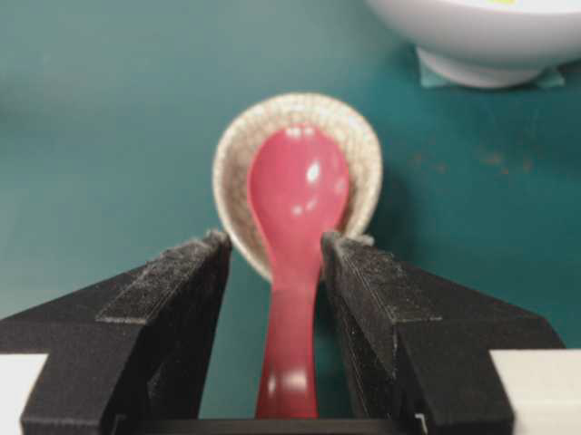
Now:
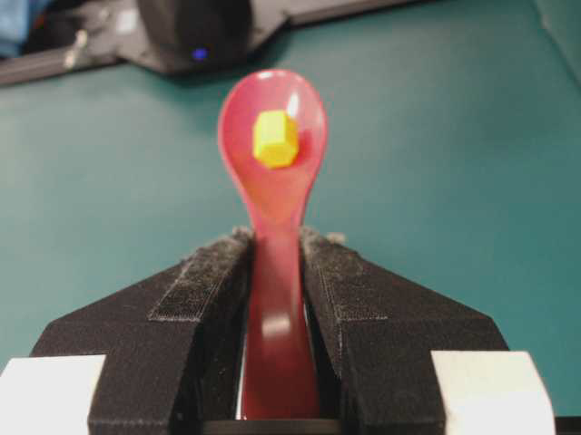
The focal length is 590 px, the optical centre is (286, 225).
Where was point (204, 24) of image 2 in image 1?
out of view
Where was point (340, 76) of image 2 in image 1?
out of view
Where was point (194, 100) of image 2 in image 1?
out of view
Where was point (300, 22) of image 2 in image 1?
out of view
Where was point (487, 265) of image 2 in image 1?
out of view
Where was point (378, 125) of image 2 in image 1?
out of view
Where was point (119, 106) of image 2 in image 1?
out of view
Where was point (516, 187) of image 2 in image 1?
out of view
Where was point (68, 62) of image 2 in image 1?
out of view
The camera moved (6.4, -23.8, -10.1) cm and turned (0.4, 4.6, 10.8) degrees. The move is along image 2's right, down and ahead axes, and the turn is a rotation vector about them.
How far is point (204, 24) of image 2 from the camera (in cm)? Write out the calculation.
Same point in image 1: out of view, so can't triangulate
Depth: about 65.1 cm
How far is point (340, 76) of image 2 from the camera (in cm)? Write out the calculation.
Same point in image 1: out of view, so can't triangulate
Depth: about 63.3 cm
